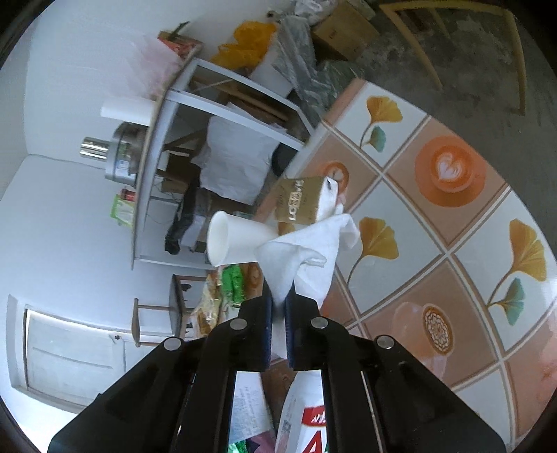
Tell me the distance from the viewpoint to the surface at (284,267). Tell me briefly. The depth of the surface at (284,267) is 10.0 cm.
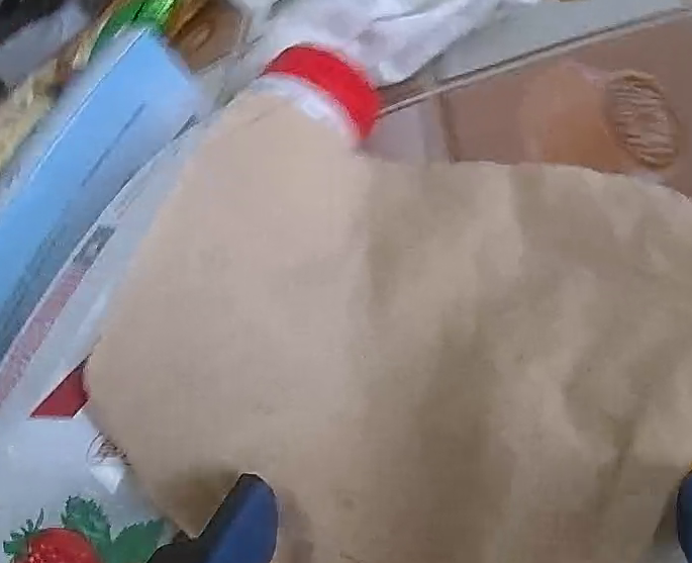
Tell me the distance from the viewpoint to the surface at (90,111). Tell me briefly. The depth of the surface at (90,111) is 18.3 cm.
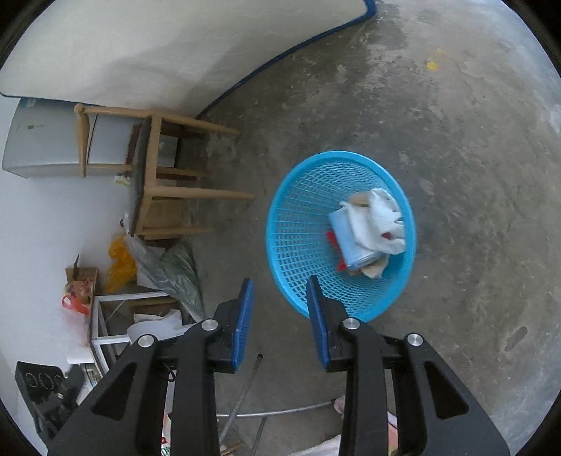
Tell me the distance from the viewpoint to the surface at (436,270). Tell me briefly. The depth of the surface at (436,270) is 34.3 cm.
